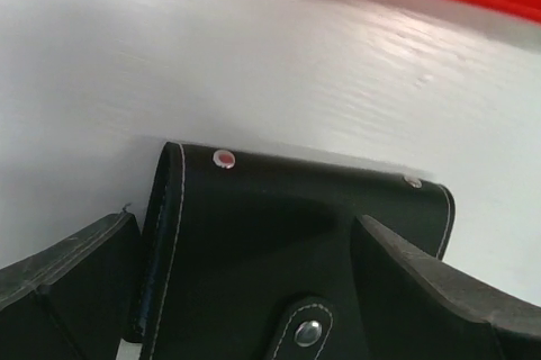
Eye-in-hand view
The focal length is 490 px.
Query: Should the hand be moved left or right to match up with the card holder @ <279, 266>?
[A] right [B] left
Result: [A]
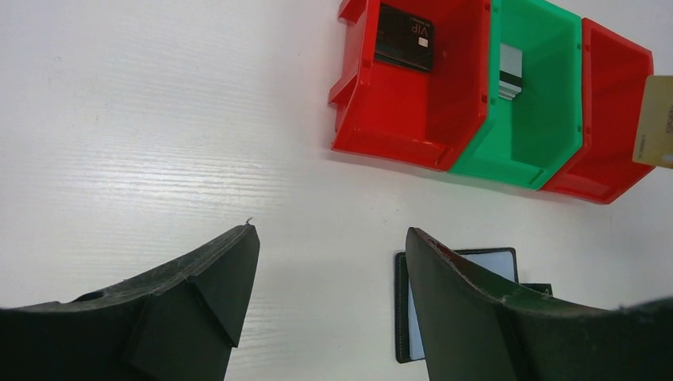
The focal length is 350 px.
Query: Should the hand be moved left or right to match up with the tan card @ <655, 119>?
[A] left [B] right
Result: [B]
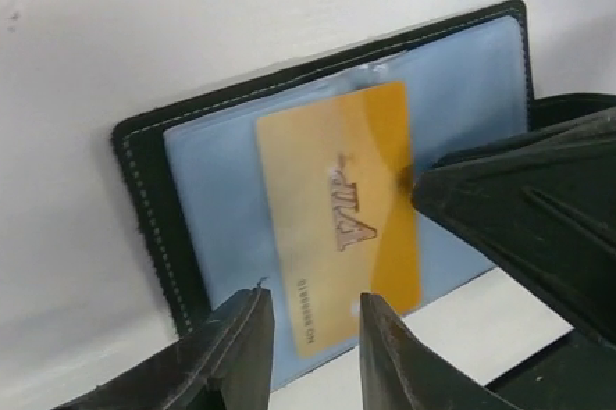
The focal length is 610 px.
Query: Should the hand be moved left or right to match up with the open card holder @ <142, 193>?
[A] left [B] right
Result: [A]
